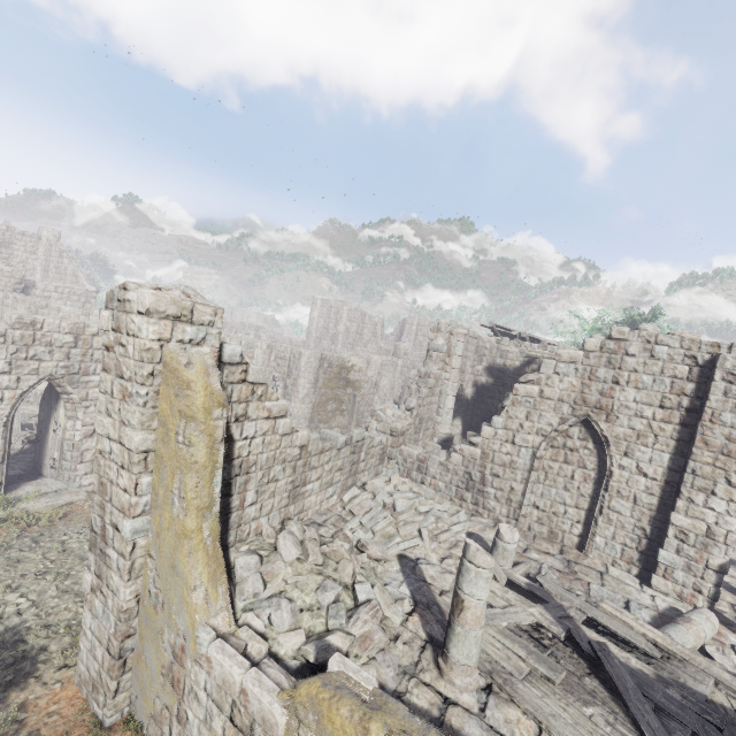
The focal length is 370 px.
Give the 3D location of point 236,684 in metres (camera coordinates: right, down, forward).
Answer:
(-1.75, 4.20, 4.88)

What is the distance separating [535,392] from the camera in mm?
12008

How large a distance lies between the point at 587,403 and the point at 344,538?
8.26 m

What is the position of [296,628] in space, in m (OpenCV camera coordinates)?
(-1.25, 4.54, 6.42)

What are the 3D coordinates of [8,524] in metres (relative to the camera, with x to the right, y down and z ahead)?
(-10.83, 4.73, 11.09)

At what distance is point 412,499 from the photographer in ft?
37.9

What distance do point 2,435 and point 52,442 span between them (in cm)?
198

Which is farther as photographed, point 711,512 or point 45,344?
point 45,344

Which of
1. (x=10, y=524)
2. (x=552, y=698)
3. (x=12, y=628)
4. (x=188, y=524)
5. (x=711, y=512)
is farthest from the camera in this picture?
(x=10, y=524)

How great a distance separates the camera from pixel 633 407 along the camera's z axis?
1074 centimetres

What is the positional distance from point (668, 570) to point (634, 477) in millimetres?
2402

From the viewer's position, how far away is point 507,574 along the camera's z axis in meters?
9.16

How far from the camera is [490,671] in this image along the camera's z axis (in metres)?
6.46

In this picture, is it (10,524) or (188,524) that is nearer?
(188,524)

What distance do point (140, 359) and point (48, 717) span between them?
6.28 metres

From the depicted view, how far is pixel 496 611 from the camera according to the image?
7781 mm

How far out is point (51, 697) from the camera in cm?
649

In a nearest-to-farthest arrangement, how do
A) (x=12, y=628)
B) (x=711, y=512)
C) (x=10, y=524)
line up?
(x=12, y=628), (x=711, y=512), (x=10, y=524)

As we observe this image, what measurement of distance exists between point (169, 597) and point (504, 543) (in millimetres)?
7600

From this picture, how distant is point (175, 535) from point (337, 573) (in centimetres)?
348

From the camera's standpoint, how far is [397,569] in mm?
9000

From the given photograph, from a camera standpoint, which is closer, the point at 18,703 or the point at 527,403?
the point at 18,703

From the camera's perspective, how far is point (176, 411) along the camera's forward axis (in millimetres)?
5793
